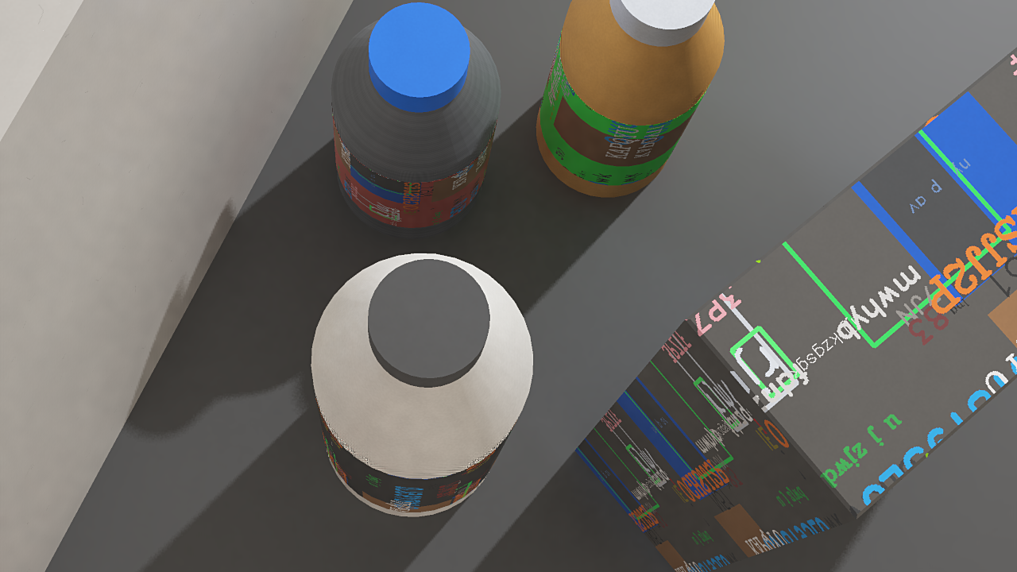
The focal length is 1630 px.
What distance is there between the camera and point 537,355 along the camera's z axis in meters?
0.580

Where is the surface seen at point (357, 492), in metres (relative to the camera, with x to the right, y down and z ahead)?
(-0.050, 0.069, 0.544)

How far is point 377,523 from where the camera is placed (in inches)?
22.08

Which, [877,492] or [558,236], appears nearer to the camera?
[877,492]

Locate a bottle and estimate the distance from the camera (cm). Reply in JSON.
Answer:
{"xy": [419, 380], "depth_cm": 40.1}

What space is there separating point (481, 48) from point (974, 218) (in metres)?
0.190

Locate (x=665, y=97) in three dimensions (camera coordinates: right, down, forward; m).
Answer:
(0.048, -0.058, 0.503)

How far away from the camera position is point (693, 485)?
1.521ft

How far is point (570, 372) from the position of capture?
57.9 cm

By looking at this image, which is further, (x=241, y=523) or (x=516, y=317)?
(x=241, y=523)

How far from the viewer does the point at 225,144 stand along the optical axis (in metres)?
0.518

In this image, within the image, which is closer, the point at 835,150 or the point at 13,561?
the point at 13,561

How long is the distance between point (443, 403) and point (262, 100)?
0.531 ft

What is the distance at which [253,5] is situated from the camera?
47.3cm

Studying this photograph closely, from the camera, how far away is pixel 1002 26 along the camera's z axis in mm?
625

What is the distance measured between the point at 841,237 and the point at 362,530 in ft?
0.796

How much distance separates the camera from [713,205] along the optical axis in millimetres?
598

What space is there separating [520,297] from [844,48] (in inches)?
6.23
